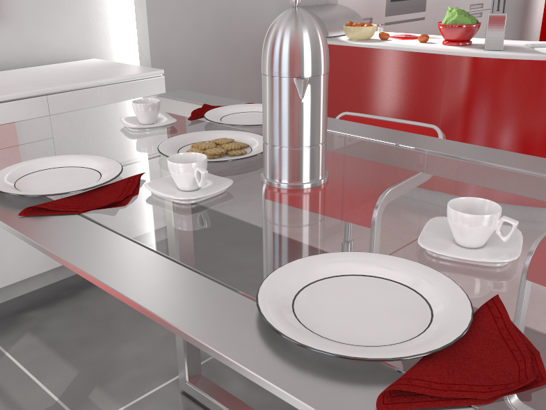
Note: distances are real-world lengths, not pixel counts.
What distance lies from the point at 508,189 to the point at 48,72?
95.9 inches

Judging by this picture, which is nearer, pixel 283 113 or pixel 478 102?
pixel 283 113

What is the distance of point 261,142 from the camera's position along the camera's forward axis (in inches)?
47.0

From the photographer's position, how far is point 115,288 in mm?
682

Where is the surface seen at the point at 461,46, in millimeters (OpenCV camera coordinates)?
(1036, -872, 3468)

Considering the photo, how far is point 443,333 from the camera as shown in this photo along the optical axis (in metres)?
0.57

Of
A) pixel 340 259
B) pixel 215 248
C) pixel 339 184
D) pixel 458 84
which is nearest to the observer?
pixel 340 259

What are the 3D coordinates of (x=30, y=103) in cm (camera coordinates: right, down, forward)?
(-97, -41, 245)

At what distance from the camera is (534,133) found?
321cm

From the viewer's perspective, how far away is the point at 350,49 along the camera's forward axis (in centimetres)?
372

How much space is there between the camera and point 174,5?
3412 mm

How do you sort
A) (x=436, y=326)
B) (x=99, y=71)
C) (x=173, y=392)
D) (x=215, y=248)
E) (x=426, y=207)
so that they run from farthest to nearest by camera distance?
(x=99, y=71)
(x=173, y=392)
(x=426, y=207)
(x=215, y=248)
(x=436, y=326)

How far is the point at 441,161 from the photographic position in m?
1.11

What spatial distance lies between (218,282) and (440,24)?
10.3 feet

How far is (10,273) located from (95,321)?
44 cm

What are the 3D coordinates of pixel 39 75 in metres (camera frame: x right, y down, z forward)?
(-1.06, -0.59, 2.79)

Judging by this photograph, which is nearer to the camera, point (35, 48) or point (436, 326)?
point (436, 326)

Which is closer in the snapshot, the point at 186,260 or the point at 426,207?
the point at 186,260

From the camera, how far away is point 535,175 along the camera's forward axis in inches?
40.7

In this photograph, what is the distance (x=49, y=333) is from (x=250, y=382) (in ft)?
2.83

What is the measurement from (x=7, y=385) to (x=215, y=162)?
4.77ft

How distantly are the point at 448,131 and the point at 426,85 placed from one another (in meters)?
0.28

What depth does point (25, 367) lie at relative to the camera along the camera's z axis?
218 cm
